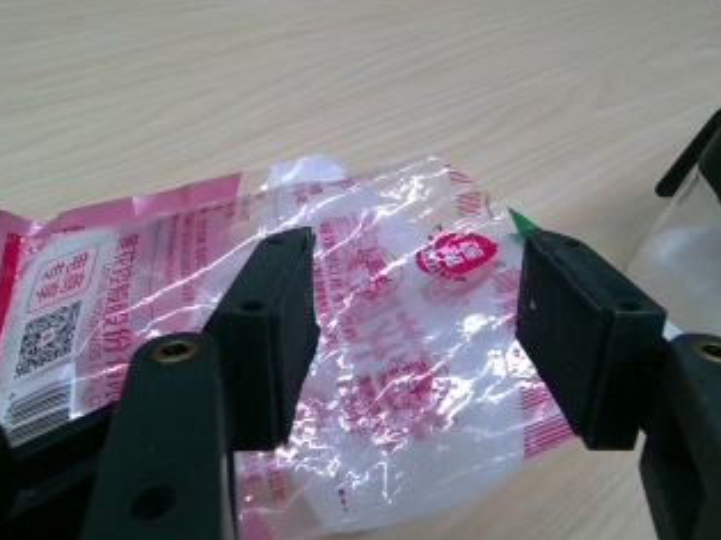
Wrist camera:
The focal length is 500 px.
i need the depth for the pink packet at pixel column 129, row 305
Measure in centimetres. 15.8 cm
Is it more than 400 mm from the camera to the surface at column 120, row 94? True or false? False
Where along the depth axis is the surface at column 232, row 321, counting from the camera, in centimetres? 7.6 cm
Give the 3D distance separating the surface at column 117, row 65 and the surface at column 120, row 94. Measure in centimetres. 3.5 cm
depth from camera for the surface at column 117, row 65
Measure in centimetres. 31.4 cm
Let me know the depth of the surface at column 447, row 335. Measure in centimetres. 15.2 cm
